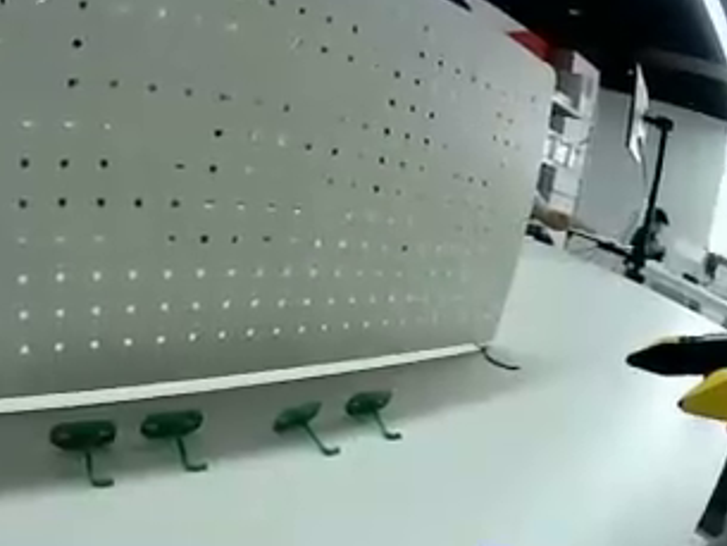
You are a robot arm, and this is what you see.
**Question:** Could you estimate how far point <117, 377> is from the camera?
**Answer:** 33.6 cm

**Question:** please estimate depth for point <556, 303>
**Answer:** 103.2 cm

**Question:** Farther one, point <561, 308> or point <284, 58>?
**Answer:** point <561, 308>

**Question:** Estimate how far from the lens point <363, 346> is.
**Answer:** 49.6 cm

**Question:** Is the gap between the camera and point <187, 315> smaller than 80 cm? (yes/no)
**Answer:** yes

